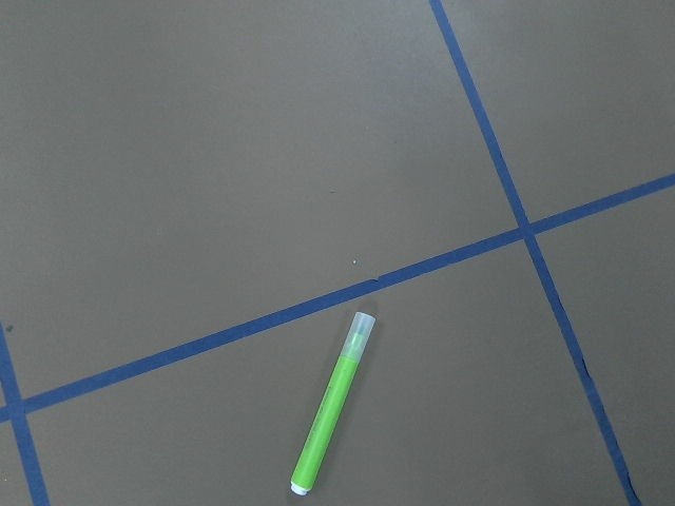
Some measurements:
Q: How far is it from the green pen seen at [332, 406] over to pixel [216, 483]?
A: roughly 9.7 cm
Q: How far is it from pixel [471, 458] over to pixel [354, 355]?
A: roughly 12.0 cm
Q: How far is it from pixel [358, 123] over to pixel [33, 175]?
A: roughly 24.9 cm
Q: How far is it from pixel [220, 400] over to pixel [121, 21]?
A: roughly 30.4 cm
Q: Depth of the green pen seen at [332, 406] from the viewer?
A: roughly 35.1 cm
